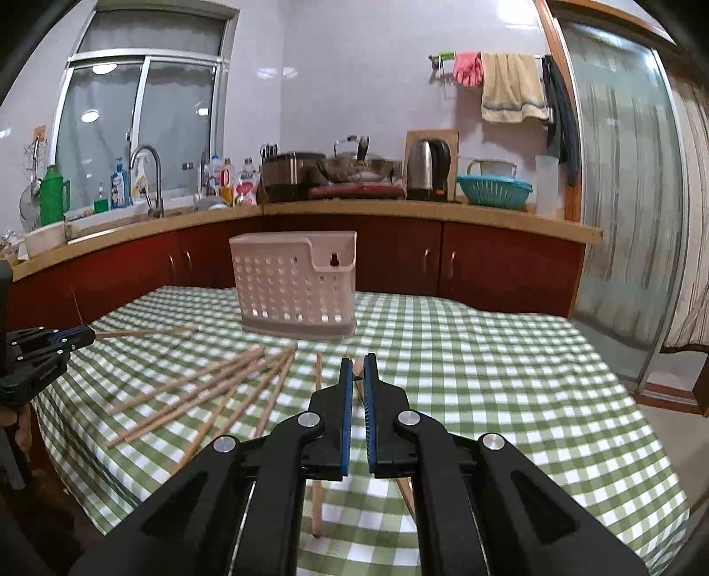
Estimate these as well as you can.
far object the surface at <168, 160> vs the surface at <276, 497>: the surface at <168, 160>
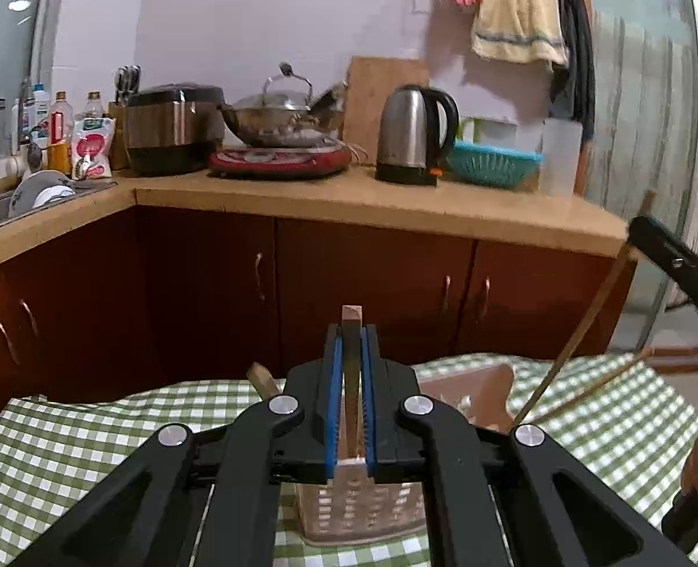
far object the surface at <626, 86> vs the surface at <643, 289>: the surface at <643, 289>
